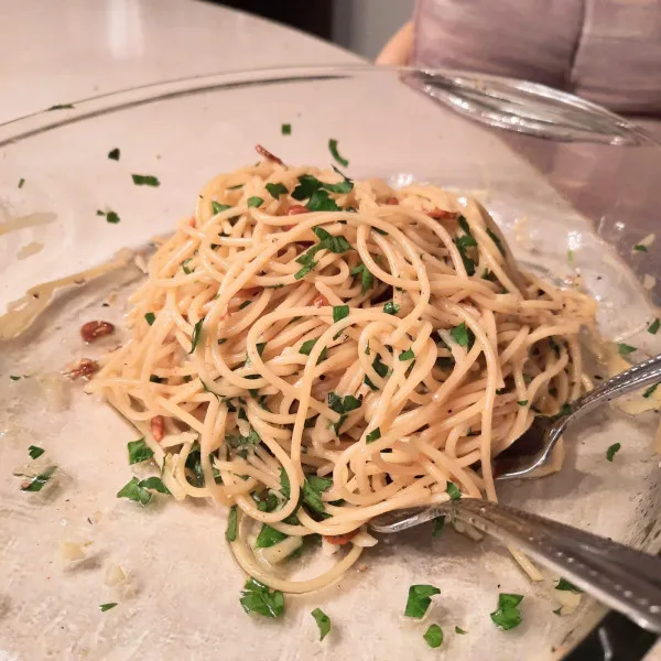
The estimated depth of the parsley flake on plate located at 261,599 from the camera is 32.1 cm.
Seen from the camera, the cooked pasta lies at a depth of 35.1 cm.
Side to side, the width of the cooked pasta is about 17.0 cm.
